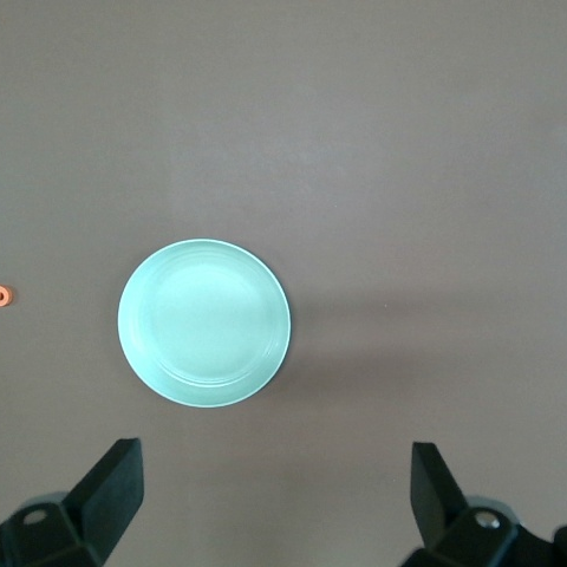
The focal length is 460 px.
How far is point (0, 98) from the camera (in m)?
0.518
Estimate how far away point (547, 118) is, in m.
0.524
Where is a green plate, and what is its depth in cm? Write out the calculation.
Location: (203, 321)
Endpoints: (118, 323), (291, 323)
Apparent size = 291 - 118 = 173 px
Real size ≈ 19.9 cm
Distance from the camera = focal length · real size / apparent size = 460 · 19.9 / 173 = 52.9 cm
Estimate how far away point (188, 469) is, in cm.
57.2
